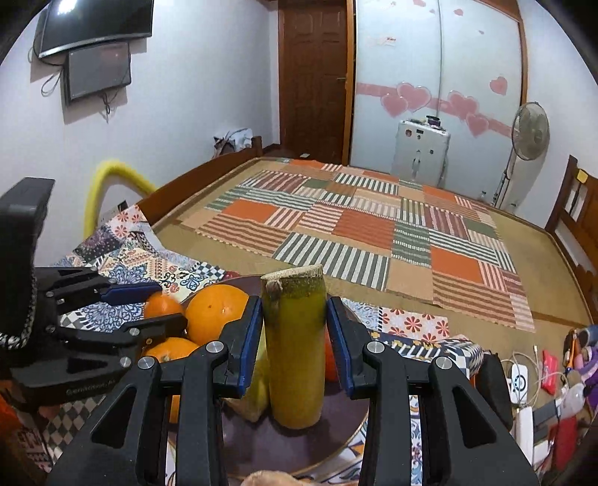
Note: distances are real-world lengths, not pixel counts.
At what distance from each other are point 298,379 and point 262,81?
2739 mm

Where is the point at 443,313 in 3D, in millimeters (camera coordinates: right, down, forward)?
(342, 147, 430)

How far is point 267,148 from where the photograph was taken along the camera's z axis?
2608 mm

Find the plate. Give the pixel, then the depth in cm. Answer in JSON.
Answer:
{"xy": [299, 444], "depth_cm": 11.8}

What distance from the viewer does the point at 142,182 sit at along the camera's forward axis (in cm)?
116.5

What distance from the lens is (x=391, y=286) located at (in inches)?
19.74

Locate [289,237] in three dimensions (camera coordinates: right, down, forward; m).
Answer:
(-0.008, -0.030, 0.655)

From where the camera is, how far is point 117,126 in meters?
0.882

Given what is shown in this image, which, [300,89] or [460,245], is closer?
[460,245]

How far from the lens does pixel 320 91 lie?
208.0 centimetres

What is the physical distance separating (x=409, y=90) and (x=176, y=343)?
6.633 ft

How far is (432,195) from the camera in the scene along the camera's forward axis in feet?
2.990

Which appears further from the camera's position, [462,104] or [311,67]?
[311,67]

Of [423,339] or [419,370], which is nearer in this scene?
[419,370]

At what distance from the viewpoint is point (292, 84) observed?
2.142 meters

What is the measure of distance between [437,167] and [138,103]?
1943 mm

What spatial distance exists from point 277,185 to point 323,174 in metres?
0.246

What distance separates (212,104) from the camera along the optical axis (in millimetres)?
1551
